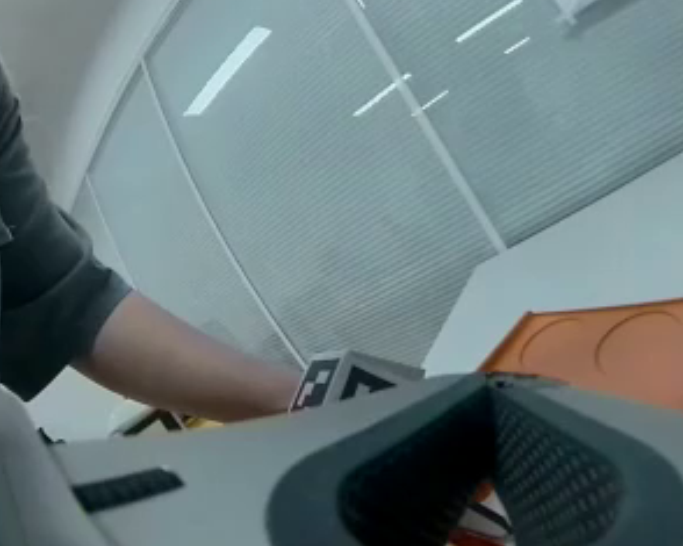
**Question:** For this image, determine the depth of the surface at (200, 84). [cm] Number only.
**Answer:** 144.8

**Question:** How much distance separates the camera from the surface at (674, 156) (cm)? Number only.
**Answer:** 62.2

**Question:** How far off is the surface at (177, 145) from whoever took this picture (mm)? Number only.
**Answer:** 1650

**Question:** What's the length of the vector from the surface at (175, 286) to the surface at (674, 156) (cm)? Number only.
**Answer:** 236.0

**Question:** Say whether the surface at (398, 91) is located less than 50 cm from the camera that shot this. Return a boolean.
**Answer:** false

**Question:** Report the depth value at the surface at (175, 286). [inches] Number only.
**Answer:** 81.6

